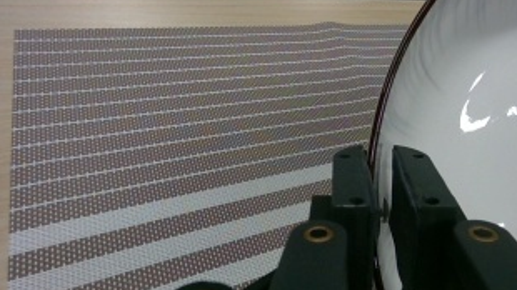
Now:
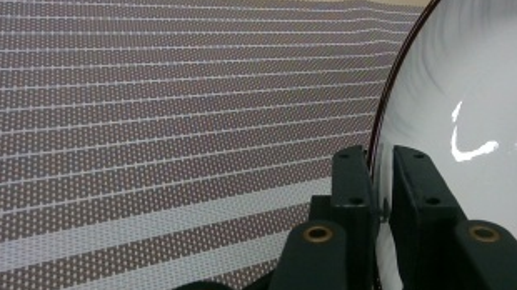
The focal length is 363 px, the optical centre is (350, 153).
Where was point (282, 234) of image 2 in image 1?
[271, 217]
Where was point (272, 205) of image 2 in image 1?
[262, 195]
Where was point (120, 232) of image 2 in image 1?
[131, 219]
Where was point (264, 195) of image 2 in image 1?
[254, 187]
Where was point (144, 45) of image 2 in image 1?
[146, 69]
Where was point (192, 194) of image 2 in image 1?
[192, 187]
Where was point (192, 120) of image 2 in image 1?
[190, 128]
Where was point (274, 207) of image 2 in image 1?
[263, 196]
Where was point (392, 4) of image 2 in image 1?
[366, 24]
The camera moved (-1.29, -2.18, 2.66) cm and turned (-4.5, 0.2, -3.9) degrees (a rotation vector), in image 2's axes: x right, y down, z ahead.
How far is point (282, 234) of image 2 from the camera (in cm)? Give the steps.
Same point in image 1: (271, 217)
Lens distortion: small
Corrected for the turn = (271, 217) rotated by (4.5, -0.2, 3.9) degrees = (267, 183)
Shift in y = 183 − 234 = -51 px
Pixels from centre = 183 − 153 = 30 px
Depth = (focal length × move down − pixels from centre × move ahead) / shift = (363 × (-2.18) − 30 × 2.66) / (-51) = (-791.34 − 79.8) / (-51) = -871.14 / (-51) = 17.1 cm
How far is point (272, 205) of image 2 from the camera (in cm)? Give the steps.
Same point in image 1: (262, 195)
Lens distortion: small
Corrected for the turn = (262, 195) rotated by (4.5, -0.2, 3.9) degrees = (259, 160)
Shift in y = 160 − 205 = -45 px
Pixels from centre = 160 − 153 = 7 px
Depth = (focal length × move down − pixels from centre × move ahead) / shift = (363 × (-2.18) − 7 × 2.66) / (-45) = (-791.34 − 18.62) / (-45) = -809.96 / (-45) = 18.0 cm
